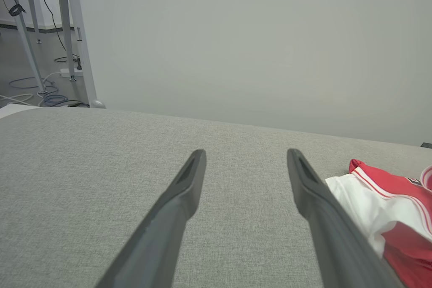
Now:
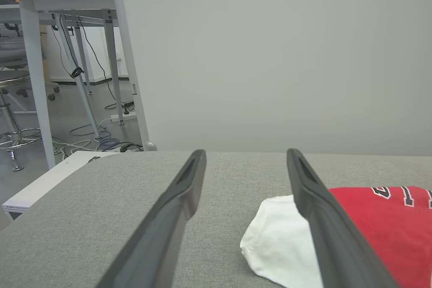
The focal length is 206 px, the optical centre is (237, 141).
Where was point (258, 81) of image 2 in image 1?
[227, 42]
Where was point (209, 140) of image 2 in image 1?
[168, 105]
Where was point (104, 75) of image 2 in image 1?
[54, 23]
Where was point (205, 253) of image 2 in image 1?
[129, 229]
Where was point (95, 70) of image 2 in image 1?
[45, 16]
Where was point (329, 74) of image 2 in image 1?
[302, 45]
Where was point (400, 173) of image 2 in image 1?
[357, 154]
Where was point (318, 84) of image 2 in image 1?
[290, 55]
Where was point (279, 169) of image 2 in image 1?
[235, 140]
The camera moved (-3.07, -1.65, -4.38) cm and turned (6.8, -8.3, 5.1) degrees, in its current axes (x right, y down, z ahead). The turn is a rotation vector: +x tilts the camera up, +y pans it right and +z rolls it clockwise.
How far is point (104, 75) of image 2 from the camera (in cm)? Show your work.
In image 1: (54, 23)
Lens distortion: too large to triangulate
Estimated depth ≈ 286.7 cm
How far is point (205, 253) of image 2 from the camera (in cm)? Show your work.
In image 1: (129, 229)
Lens distortion: small
With the camera's turn undone = (129, 229) rotated by (-6.8, 8.3, -5.1) degrees = (168, 261)
Parallax in x = 168 - 205 = -37 px
Pixels from centre = 168 - 237 = -69 px
Depth = (focal length · move right - pixels from centre · move ahead) / parallax = (206 · (-3.07) - (-69) · (-4.38)) / (-37) = (-632.42 - 302.22) / (-37) = -934.64 / (-37) = 25.3 cm
